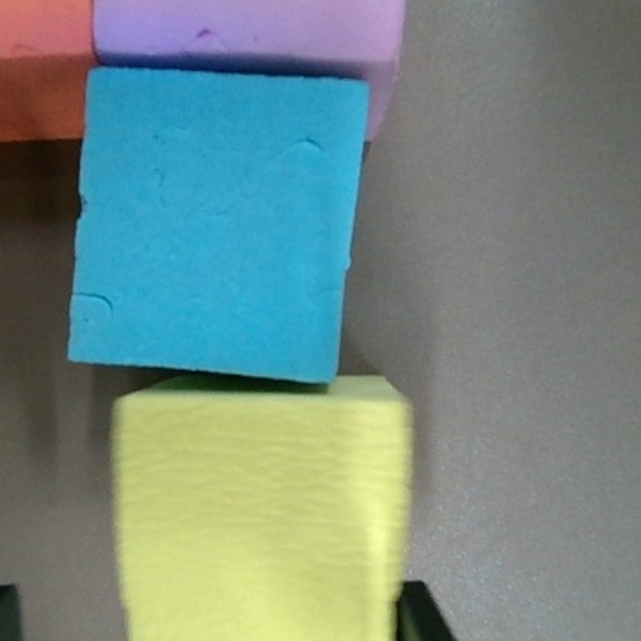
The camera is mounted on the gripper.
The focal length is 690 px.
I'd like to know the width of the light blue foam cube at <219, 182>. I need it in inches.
Probably around 2.2 in.
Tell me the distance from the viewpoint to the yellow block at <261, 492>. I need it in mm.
Maybe 136 mm.
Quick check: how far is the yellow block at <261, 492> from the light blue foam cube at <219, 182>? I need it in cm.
Roughly 6.3 cm in a straight line.
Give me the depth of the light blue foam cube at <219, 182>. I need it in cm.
Estimated at 14.0 cm.
